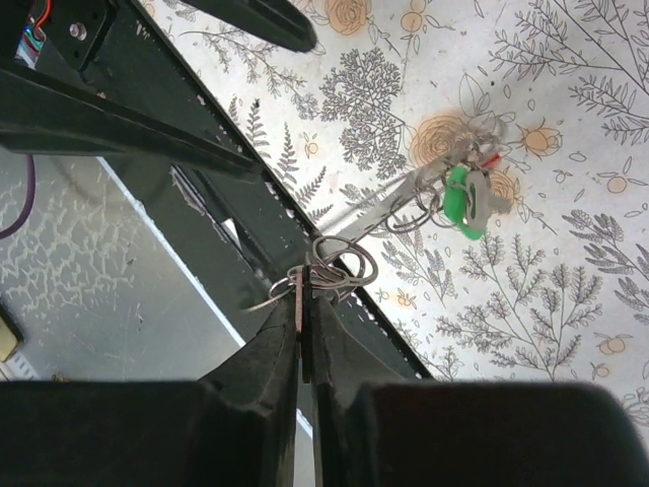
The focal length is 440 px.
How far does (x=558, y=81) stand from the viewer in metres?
0.247

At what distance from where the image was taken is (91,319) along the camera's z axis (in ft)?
1.570

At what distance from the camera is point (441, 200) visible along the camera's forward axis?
29.0cm

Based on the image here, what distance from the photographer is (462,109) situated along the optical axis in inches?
10.65

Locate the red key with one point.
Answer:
(491, 162)

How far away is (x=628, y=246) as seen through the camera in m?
0.256

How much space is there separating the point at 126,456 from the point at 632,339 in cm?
31.5

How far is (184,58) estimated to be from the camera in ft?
1.113

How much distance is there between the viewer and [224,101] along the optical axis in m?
0.335

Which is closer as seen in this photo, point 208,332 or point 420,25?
point 420,25

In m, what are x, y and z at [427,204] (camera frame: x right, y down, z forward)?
(0.068, -0.026, 0.295)

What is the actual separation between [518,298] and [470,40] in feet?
0.534

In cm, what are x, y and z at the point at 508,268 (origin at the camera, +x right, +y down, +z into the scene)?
(11.8, 1.6, 28.6)

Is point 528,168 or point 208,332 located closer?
point 528,168

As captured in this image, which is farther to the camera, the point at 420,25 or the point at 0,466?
the point at 420,25

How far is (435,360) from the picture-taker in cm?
32.5

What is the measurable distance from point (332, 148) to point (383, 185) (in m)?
0.045

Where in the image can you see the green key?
[459,198]

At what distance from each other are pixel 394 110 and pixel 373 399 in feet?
0.903
